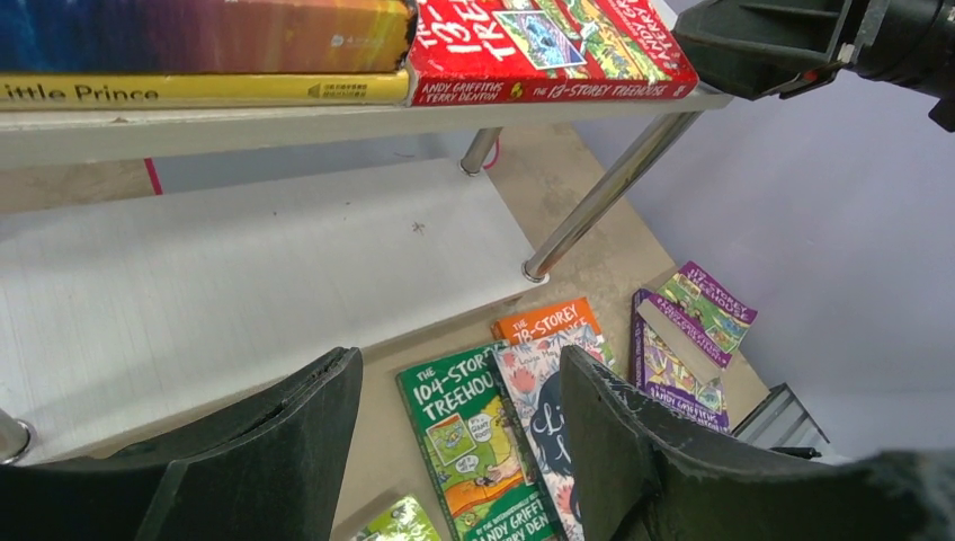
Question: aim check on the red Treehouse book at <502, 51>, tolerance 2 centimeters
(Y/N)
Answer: N.

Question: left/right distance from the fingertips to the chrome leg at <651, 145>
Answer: Right: 14.3 centimeters.

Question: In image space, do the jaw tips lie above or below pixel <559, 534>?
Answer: Above.

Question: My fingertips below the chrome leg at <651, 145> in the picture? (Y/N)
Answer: Y.

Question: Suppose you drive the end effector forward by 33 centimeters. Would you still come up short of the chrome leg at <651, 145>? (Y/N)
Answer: N.

